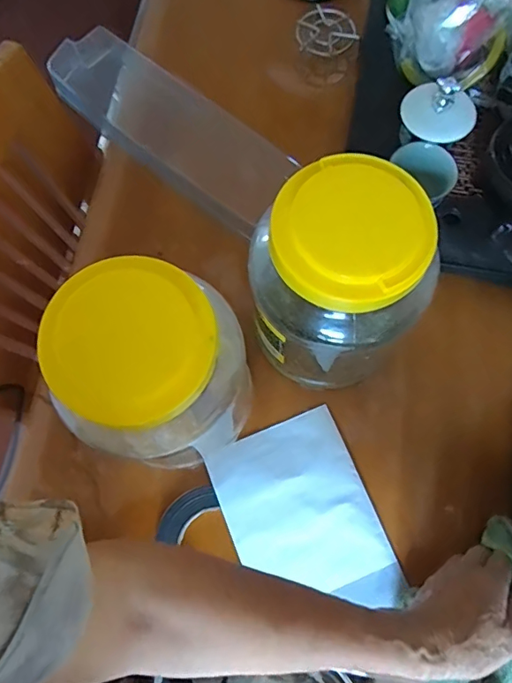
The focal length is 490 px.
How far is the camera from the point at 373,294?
1.134ft

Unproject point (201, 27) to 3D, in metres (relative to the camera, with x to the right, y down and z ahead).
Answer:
(-0.080, -0.463, 0.728)

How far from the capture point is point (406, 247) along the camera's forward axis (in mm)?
347

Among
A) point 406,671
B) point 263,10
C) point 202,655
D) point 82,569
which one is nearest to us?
point 82,569

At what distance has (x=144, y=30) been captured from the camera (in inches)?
28.14

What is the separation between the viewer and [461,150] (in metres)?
0.60

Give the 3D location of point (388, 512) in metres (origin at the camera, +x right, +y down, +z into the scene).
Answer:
(0.132, 0.170, 0.491)

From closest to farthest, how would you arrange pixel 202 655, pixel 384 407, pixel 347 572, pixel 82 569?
1. pixel 82 569
2. pixel 202 655
3. pixel 347 572
4. pixel 384 407

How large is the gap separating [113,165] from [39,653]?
0.56m

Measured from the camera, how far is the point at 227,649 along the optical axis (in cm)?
31.7

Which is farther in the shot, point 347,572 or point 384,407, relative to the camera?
point 384,407

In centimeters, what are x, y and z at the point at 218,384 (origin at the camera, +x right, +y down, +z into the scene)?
(-3.8, 4.3, 49.6)

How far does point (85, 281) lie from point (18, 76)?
0.35m

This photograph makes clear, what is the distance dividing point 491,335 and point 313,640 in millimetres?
377

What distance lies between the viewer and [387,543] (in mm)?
486

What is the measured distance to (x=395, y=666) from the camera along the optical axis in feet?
1.14

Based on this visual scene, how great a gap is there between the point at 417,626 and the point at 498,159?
43.7cm

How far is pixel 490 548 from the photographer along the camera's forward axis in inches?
17.64

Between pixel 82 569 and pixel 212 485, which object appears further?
pixel 212 485

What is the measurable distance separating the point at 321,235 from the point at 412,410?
10.24 inches

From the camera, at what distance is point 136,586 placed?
296 mm

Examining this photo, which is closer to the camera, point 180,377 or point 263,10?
point 180,377

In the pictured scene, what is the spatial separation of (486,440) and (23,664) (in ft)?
1.51
